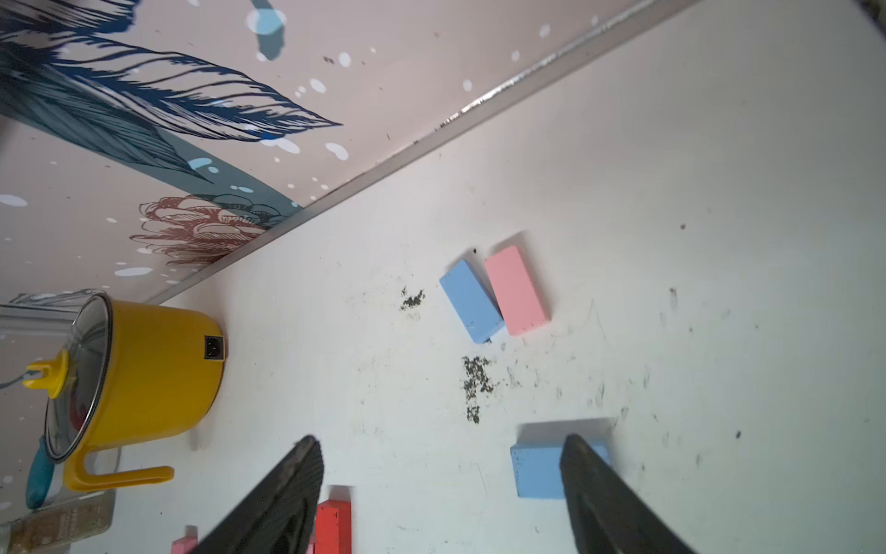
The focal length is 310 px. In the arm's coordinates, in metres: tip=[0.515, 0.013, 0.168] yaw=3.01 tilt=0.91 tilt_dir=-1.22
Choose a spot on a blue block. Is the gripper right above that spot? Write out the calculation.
Blue block: pixel (478, 312)
Going straight down, the gripper lands at: (551, 412)
Gap right in the picture ≈ -0.045 m
Gap up in the picture ≈ 0.068 m
Picture right, in the arm's axes = (cos(yaw), sin(yaw)) = (cos(3.01), sin(3.01)) = (-0.991, 0.131)
Picture up, in the arm's axes = (-sin(yaw), cos(yaw)) = (-0.131, -0.991)
Move = gap right × picture right + gap up × picture up = -0.045 × (-0.991, 0.131) + 0.068 × (-0.131, -0.991) = (0.036, -0.073) m
Target = tip + move = (0.515, 0.013) + (0.036, -0.073) = (0.551, -0.060) m
Distance to move = √(0.036² + (-0.073)²) = 0.081 m
Lined up (within 0.02 m)? 0.081 ≥ 0.02, so no
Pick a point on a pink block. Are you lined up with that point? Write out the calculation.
Pink block: pixel (518, 301)
Going straight down, the gripper lands at: (551, 412)
Gap right in the picture ≈ -0.013 m
Gap up in the picture ≈ 0.073 m
Picture right, in the arm's axes = (cos(yaw), sin(yaw)) = (cos(3.01), sin(3.01)) = (-0.991, 0.131)
Picture up, in the arm's axes = (-sin(yaw), cos(yaw)) = (-0.131, -0.991)
Move = gap right × picture right + gap up × picture up = -0.013 × (-0.991, 0.131) + 0.073 × (-0.131, -0.991) = (0.003, -0.074) m
Target = tip + move = (0.515, 0.013) + (0.003, -0.074) = (0.518, -0.061) m
Distance to move = √(0.003² + (-0.074)²) = 0.074 m
Lined up (within 0.02 m)? 0.074 ≥ 0.02, so no
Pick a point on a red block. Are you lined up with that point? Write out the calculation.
Red block: pixel (333, 512)
Going straight down, the gripper lands at: (551, 412)
Gap right in the picture ≈ -0.189 m
Gap up in the picture ≈ -0.084 m
Picture right, in the arm's axes = (cos(yaw), sin(yaw)) = (cos(3.01), sin(3.01)) = (-0.991, 0.131)
Picture up, in the arm's axes = (-sin(yaw), cos(yaw)) = (-0.131, -0.991)
Move = gap right × picture right + gap up × picture up = -0.189 × (-0.991, 0.131) + (-0.084) × (-0.131, -0.991) = (0.198, 0.058) m
Target = tip + move = (0.515, 0.013) + (0.198, 0.058) = (0.713, 0.071) m
Distance to move = √(0.198² + 0.058²) = 0.206 m
Lined up (within 0.02 m)? 0.206 ≥ 0.02, so no
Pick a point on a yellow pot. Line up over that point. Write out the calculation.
Yellow pot: pixel (130, 379)
Going straight down, the gripper lands at: (551, 412)
Gap right in the picture ≈ -0.414 m
Gap up in the picture ≈ 0.016 m
Picture right, in the arm's axes = (cos(yaw), sin(yaw)) = (cos(3.01), sin(3.01)) = (-0.991, 0.131)
Picture up, in the arm's axes = (-sin(yaw), cos(yaw)) = (-0.131, -0.991)
Move = gap right × picture right + gap up × picture up = -0.414 × (-0.991, 0.131) + 0.016 × (-0.131, -0.991) = (0.408, -0.070) m
Target = tip + move = (0.515, 0.013) + (0.408, -0.070) = (0.923, -0.057) m
Distance to move = √(0.408² + (-0.070)²) = 0.414 m
Lined up before the move (within 0.02 m)? 0.414 ≥ 0.02, so no
